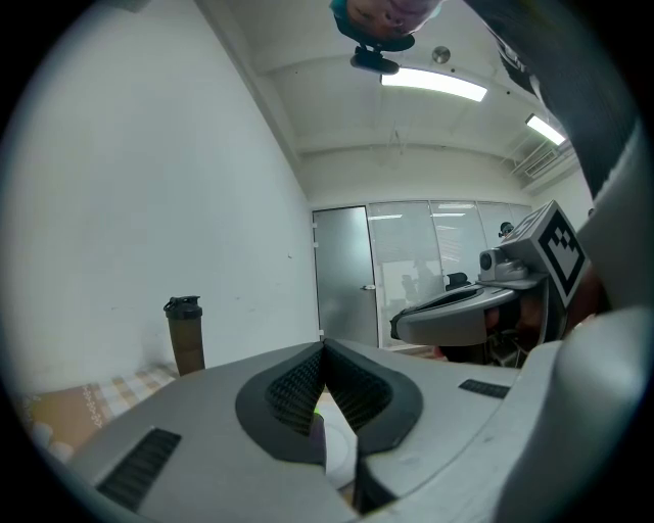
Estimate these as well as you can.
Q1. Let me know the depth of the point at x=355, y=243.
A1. Maybe 251.1 cm.

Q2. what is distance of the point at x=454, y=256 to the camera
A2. Estimated at 223.9 cm.

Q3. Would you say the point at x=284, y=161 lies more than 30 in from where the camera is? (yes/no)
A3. yes

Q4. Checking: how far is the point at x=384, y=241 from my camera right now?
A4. It's roughly 243.4 cm from the lens.

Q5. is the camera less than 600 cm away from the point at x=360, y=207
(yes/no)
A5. yes

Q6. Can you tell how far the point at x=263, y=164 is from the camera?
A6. About 105.4 cm from the camera.

